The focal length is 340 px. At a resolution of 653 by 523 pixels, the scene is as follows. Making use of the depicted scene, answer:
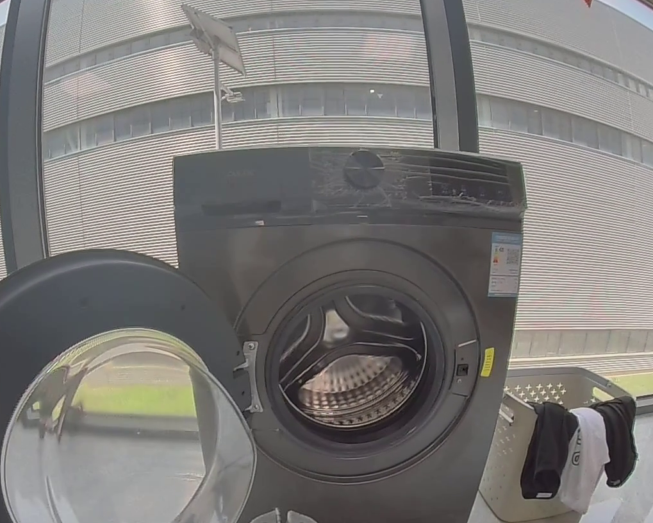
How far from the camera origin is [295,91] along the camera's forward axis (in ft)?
3.517

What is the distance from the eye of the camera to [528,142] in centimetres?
110.6

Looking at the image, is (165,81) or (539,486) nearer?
(539,486)

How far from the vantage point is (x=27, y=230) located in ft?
3.084

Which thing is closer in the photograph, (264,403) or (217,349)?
(217,349)

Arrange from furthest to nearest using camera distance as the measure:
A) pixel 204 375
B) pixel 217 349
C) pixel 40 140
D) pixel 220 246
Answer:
pixel 40 140, pixel 220 246, pixel 217 349, pixel 204 375

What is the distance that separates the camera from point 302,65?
1.068m

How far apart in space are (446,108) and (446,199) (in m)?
0.635

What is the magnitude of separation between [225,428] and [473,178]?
53.6 centimetres

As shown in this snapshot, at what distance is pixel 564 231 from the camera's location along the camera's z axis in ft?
3.742

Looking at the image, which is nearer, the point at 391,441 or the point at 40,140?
the point at 391,441

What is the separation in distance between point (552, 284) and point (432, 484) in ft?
3.017

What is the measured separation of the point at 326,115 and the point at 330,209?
2.250 ft

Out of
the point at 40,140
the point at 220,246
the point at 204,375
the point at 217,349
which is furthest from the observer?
the point at 40,140

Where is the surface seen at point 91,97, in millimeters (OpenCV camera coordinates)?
(-821, -656, 1024)

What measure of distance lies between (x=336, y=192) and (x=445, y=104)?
2.409 feet

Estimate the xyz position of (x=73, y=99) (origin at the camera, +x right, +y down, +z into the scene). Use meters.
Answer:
(-0.906, -0.670, 1.017)

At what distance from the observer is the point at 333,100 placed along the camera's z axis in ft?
3.549

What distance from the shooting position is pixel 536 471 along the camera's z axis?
0.571 metres

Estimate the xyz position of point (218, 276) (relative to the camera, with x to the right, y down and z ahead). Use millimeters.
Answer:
(-169, 20, 514)

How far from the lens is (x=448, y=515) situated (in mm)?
601

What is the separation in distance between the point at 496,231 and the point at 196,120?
962 millimetres

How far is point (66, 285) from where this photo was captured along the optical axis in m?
0.255
